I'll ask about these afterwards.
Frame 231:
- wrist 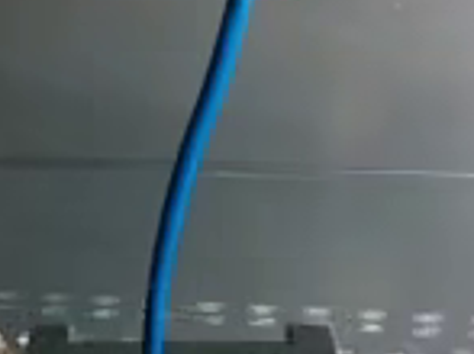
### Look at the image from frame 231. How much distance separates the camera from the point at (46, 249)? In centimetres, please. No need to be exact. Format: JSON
{"answer_cm": 36}

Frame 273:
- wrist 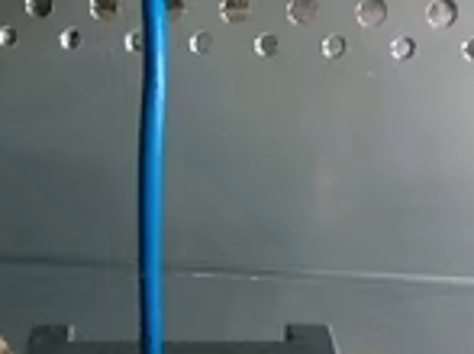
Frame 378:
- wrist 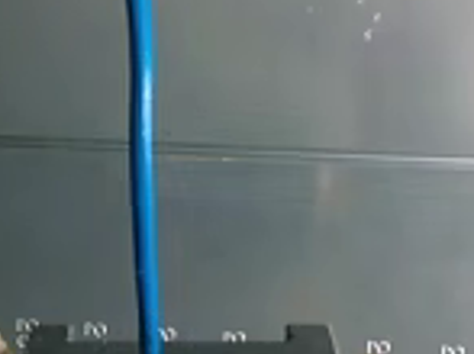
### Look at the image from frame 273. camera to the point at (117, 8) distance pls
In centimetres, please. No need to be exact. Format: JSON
{"answer_cm": 30}

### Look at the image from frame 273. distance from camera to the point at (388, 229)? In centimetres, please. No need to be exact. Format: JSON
{"answer_cm": 30}

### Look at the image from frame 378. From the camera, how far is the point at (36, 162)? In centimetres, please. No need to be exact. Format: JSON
{"answer_cm": 27}

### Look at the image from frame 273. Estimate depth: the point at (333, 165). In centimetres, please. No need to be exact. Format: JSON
{"answer_cm": 30}

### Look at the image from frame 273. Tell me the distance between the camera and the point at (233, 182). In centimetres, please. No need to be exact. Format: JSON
{"answer_cm": 30}

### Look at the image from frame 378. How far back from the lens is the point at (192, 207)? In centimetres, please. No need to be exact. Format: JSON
{"answer_cm": 27}

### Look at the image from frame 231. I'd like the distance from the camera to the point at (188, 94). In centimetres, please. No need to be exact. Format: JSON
{"answer_cm": 35}

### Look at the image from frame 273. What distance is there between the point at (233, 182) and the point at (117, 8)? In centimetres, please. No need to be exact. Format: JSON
{"answer_cm": 6}

